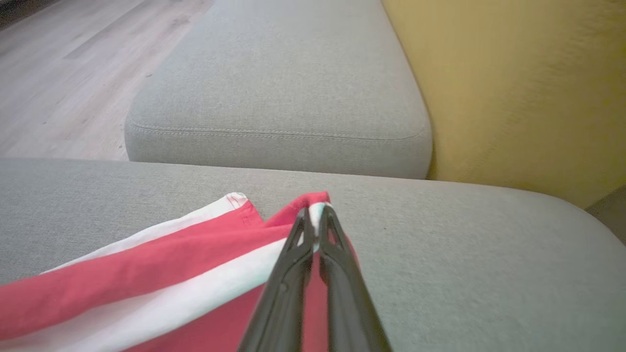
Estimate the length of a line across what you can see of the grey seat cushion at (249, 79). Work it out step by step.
Actual span ≈ 50.1 cm
Edge pixels: (153, 74), (418, 90)
Span in pixels = √((418 − 153)² + (90 − 74)²) = 265 px
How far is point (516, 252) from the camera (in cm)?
23.5
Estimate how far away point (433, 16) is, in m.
0.484
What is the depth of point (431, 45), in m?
0.482
